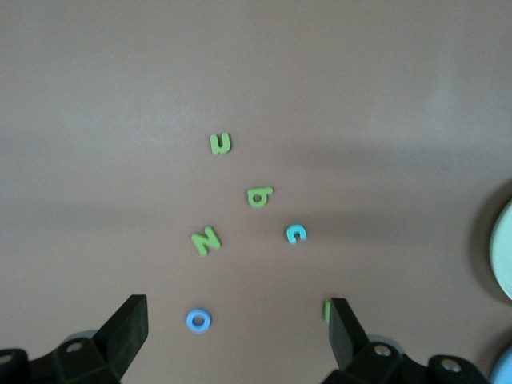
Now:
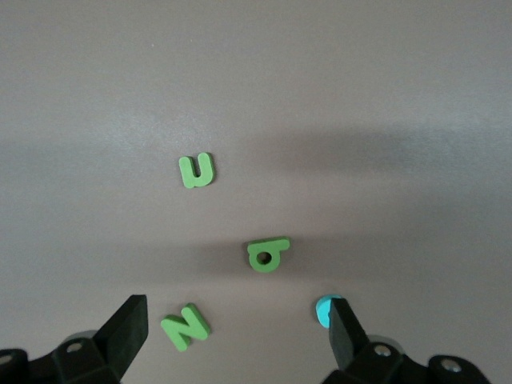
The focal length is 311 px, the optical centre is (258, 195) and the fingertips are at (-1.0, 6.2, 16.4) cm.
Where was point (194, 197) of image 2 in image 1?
[218, 160]
